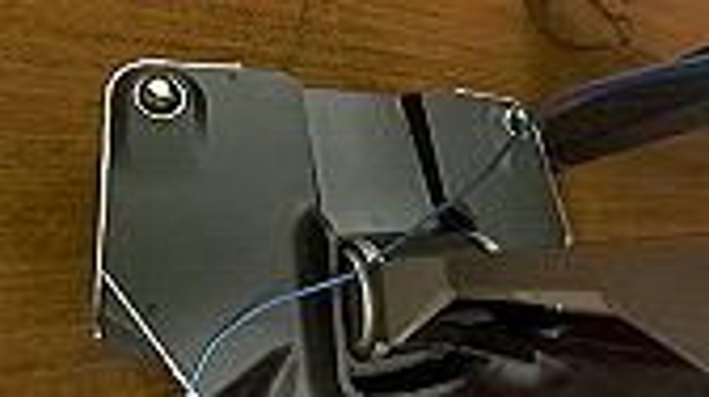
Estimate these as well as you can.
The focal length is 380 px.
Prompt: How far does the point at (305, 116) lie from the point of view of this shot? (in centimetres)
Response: 48.3 centimetres, roughly.

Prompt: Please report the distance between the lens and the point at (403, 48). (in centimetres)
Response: It's 90.0 centimetres away.

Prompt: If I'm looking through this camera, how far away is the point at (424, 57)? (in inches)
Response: 35.8 inches from the camera.

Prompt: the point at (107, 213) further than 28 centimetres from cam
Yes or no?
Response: yes

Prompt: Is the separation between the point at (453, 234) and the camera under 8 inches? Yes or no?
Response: no

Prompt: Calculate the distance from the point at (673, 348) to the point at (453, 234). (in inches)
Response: About 10.9 inches apart.

